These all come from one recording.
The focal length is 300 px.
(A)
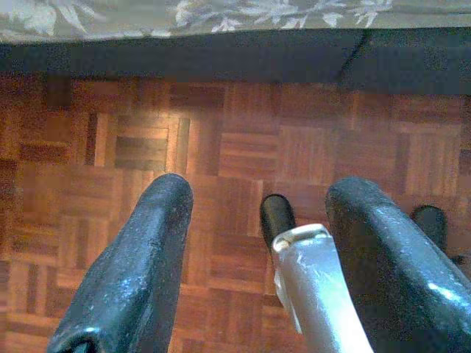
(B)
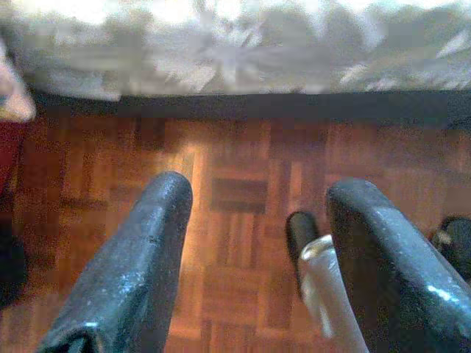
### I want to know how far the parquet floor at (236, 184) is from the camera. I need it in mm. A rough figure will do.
722 mm

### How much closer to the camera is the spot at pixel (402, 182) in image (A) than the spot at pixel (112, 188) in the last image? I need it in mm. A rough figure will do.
106 mm

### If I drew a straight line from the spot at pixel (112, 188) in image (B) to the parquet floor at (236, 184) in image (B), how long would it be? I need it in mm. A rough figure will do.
320 mm

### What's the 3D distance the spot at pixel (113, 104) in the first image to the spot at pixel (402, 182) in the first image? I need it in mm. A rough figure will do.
703 mm

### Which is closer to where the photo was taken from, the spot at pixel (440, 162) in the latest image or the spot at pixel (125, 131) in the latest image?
The spot at pixel (440, 162) in the latest image

